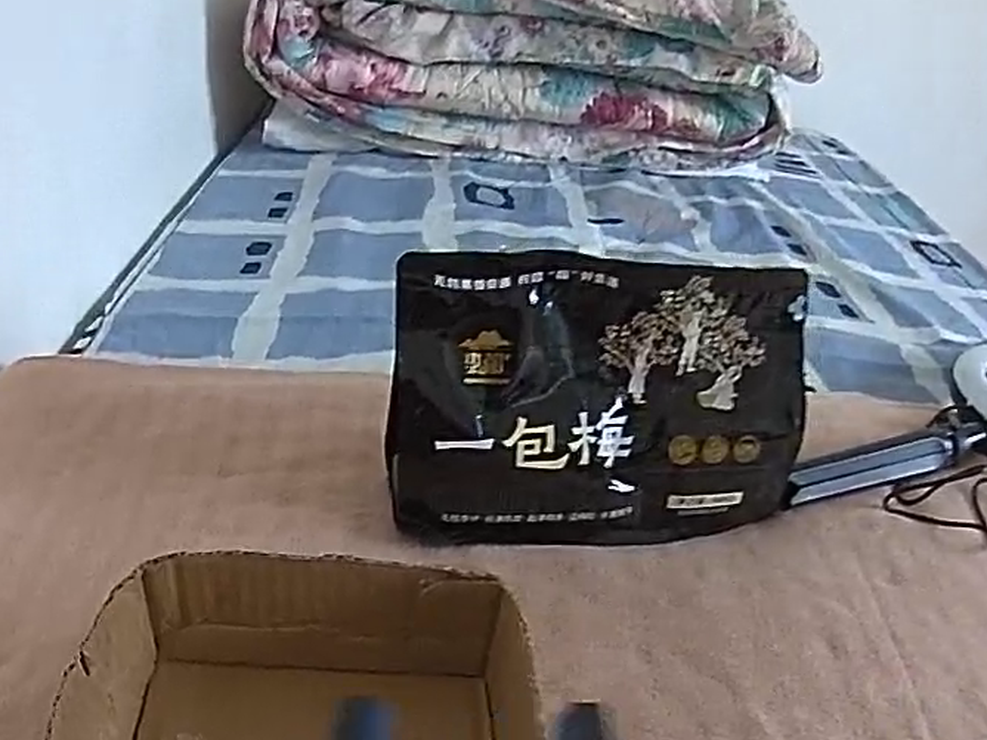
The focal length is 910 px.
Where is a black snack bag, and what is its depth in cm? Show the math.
Pixel: (599, 401)
Edges: (592, 543), (598, 259)
Span in the image = sqrt((598 - 592)**2 + (543 - 259)**2) = 284 px
Real span ~ 15.6 cm
Depth = focal length * real span / span in the image = 910 * 15.6 / 284 = 50.0 cm
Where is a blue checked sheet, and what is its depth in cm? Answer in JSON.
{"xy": [315, 260], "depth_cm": 83.0}
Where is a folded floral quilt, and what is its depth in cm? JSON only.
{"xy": [529, 46], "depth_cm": 105.1}
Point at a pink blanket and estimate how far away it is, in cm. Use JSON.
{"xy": [832, 689], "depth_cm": 42.6}
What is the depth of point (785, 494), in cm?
53.4
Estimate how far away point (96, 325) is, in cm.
70.1
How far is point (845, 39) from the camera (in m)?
1.453
